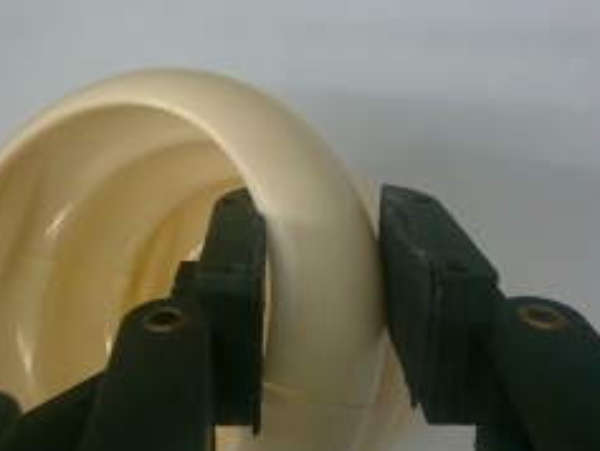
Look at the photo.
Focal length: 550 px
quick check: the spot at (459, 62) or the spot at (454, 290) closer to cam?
spot at (454, 290)

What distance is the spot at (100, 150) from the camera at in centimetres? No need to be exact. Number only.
11

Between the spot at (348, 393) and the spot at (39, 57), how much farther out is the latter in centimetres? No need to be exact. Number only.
23

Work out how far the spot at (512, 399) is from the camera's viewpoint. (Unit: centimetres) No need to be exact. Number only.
6

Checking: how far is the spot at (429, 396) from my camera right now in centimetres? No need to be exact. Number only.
7

